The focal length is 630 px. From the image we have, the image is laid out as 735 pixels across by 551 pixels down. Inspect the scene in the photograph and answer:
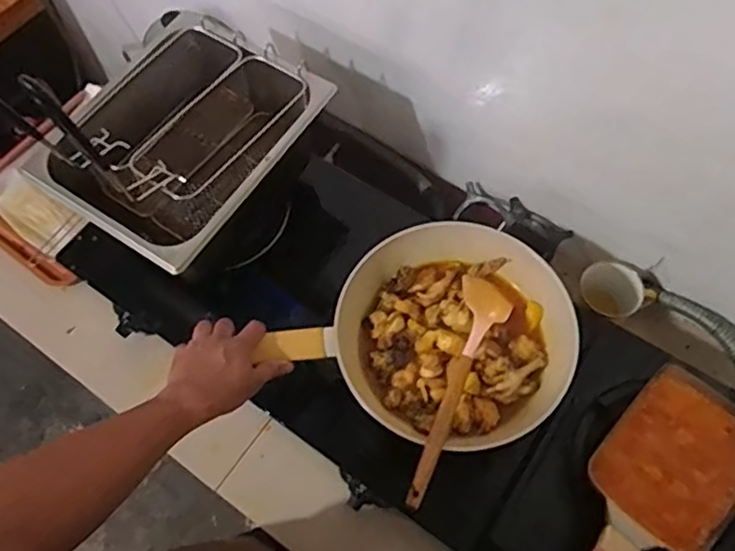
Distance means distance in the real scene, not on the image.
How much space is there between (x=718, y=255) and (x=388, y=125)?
1.877 ft

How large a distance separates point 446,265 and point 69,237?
58.3 centimetres

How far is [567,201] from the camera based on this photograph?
0.933 metres

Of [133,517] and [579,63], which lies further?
[133,517]

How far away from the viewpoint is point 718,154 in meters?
0.734

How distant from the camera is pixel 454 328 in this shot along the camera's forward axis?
0.789 m

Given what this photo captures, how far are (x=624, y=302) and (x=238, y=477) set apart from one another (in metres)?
0.604

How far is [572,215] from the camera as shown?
938 mm

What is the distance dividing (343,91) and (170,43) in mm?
297

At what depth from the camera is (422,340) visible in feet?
2.594

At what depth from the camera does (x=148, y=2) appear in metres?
1.432

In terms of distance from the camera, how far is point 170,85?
34.57 inches

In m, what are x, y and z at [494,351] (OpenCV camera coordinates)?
(0.161, 0.097, 0.804)

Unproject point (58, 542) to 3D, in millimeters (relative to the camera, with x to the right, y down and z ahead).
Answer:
(-240, 207, 490)

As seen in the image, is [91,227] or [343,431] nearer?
[343,431]

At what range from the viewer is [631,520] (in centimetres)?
68.0

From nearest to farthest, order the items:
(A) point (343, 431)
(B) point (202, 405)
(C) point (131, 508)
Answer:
1. (B) point (202, 405)
2. (A) point (343, 431)
3. (C) point (131, 508)

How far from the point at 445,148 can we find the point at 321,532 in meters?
0.599

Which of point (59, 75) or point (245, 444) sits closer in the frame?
point (245, 444)

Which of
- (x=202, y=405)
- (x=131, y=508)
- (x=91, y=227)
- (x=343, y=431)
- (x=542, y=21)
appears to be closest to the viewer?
(x=202, y=405)

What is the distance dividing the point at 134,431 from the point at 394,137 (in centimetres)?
74.3

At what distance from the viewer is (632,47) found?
2.302 feet

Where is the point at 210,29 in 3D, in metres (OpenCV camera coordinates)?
(-0.219, -0.344, 0.884)
